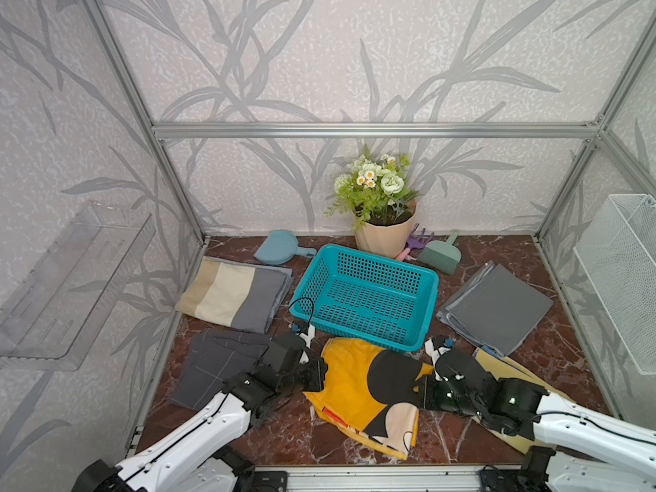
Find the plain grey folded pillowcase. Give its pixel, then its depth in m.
(493, 298), 1.086 m
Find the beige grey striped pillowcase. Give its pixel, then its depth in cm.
(236, 294), 106.3 cm
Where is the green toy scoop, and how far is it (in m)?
(443, 255), 1.171 m
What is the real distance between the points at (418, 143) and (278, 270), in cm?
56.3
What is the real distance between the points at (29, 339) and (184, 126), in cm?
61.5
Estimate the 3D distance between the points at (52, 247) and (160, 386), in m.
0.414
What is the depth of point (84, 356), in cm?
60.3
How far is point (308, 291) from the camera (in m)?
0.998
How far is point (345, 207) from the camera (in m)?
0.997
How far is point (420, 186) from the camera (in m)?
1.142
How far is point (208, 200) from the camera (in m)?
1.164
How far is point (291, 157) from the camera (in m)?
1.056
